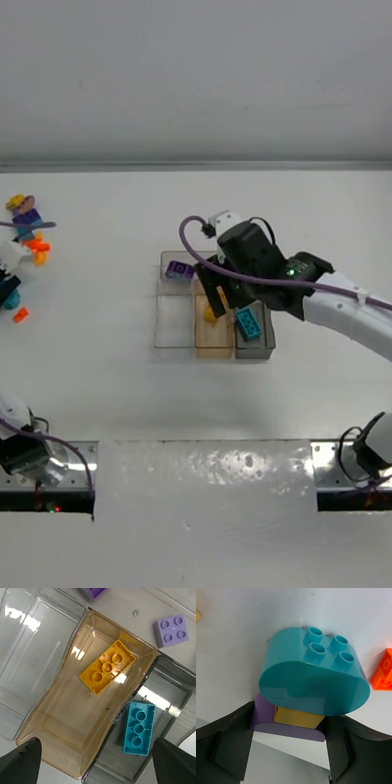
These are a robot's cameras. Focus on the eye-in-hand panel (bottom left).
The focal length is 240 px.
Prompt: The teal brick at pixel <138, 729>: how wide?
[A] 6.0 in
[B] 1.3 in
[C] 2.8 in
[D] 12.5 in
Response: B

Prompt: If you measured the teal brick at pixel <138, 729> with a tape, what would you get along its longest side?
[A] 1.2 in
[B] 2.6 in
Response: B

Prompt: need distance the teal brick at pixel <138, 729> to the yellow brick at pixel <107, 667>
[A] 3.3 in
[B] 1.7 in
Response: A

